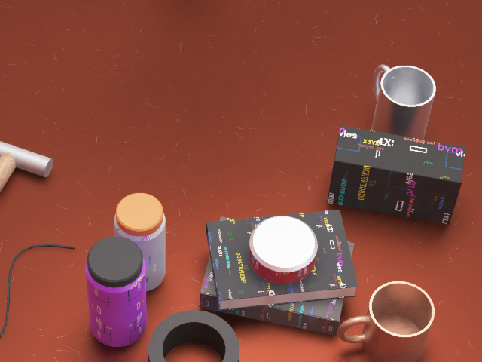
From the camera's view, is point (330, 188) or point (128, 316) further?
point (330, 188)

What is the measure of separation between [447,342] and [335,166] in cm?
26.9

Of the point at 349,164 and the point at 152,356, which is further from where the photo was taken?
the point at 349,164

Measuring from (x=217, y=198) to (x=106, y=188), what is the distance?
15.1 cm

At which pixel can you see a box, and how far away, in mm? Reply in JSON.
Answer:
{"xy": [396, 175], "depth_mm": 1697}

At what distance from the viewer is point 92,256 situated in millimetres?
1520

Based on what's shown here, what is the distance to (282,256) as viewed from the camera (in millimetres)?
1601

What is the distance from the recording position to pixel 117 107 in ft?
6.09

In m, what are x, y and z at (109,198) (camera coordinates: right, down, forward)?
(-0.177, 0.024, 1.758)

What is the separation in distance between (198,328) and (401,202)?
0.34 meters

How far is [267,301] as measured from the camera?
63.76 inches

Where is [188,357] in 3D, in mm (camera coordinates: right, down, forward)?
(-65, 219, 1614)

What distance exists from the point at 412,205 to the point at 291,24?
0.39 meters

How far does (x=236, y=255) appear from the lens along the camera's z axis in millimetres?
1640

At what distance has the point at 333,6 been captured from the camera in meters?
2.00

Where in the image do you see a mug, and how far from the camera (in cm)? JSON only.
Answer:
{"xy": [396, 317], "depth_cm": 166.0}

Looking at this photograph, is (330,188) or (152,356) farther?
(330,188)

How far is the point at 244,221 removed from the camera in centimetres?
167.3

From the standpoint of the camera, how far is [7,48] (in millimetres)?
1915
